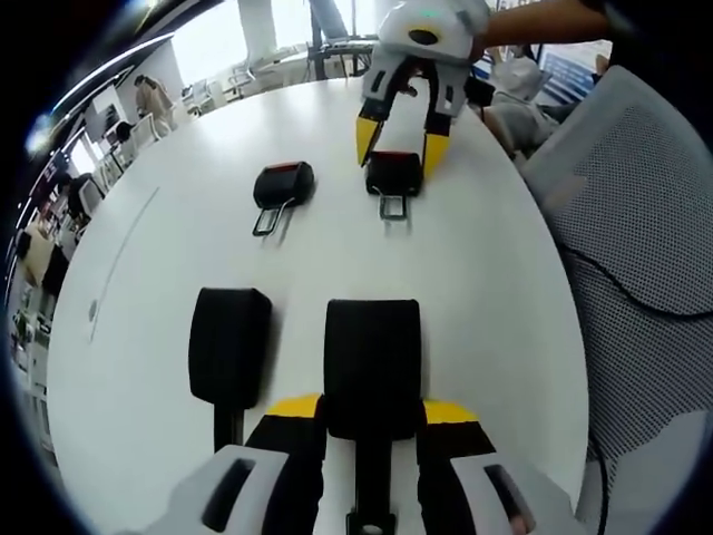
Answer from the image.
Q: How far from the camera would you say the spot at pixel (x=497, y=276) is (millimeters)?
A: That's 161 millimeters.
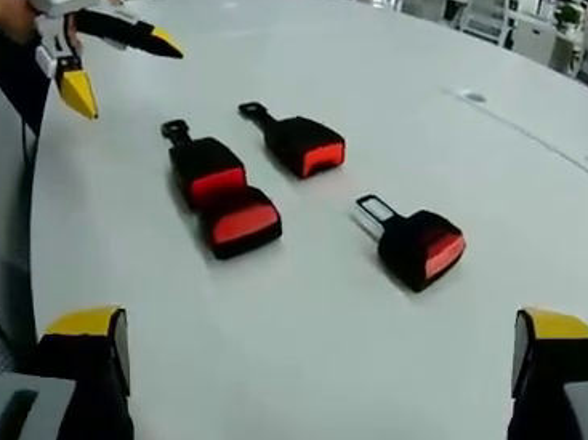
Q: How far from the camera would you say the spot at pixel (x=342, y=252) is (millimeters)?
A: That's 251 millimeters.
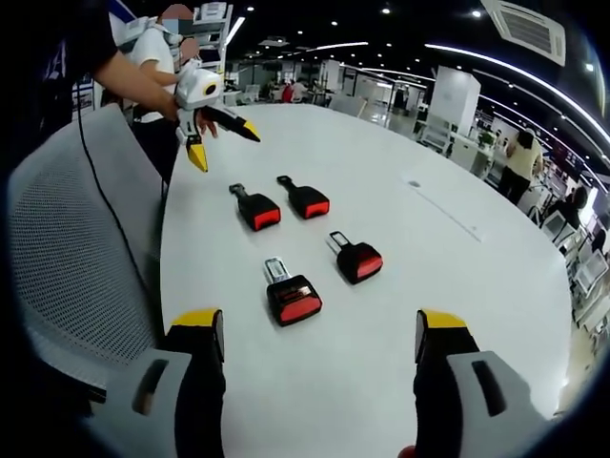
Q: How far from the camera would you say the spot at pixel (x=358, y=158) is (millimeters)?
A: That's 643 millimeters.
